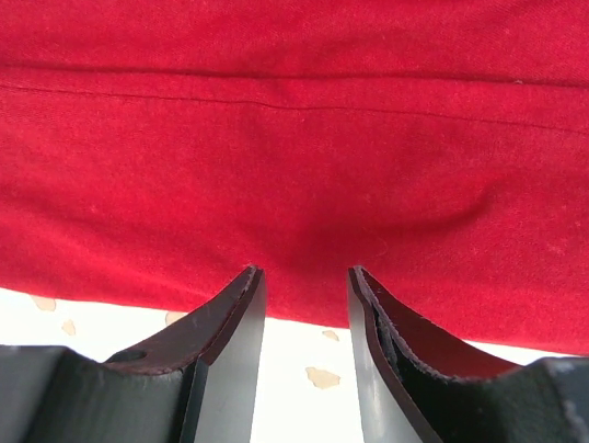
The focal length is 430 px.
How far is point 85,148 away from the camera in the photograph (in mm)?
173

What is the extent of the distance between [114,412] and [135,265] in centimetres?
15.8

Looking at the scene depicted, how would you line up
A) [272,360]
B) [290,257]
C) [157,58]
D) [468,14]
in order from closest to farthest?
[468,14]
[157,58]
[290,257]
[272,360]

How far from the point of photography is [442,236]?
16.4 cm

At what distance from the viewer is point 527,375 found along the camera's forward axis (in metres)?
0.04

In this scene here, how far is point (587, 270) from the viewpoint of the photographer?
0.16m

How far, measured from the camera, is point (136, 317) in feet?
0.70

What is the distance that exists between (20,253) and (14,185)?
0.03m

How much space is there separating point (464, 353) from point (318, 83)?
108 mm

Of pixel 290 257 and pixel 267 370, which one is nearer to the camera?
pixel 290 257

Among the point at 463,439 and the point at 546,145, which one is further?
the point at 546,145

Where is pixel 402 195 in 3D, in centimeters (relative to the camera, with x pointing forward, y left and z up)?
(16.2, -4.1, 1.0)

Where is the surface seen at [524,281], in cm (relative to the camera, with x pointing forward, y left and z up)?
(16.2, -8.9, -2.3)

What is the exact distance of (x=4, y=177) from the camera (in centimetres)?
18.4

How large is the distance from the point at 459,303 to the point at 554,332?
0.04 metres

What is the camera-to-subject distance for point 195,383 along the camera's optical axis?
0.199 feet

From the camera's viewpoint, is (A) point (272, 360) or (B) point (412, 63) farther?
(A) point (272, 360)

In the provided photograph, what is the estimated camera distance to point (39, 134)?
0.565ft

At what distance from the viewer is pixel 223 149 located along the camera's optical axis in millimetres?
165

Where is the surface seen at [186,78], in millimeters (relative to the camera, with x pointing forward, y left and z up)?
(156, 39, 51)

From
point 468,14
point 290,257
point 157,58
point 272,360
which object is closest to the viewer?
point 468,14

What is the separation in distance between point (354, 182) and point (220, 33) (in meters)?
0.07

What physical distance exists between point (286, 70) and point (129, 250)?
4.05 inches
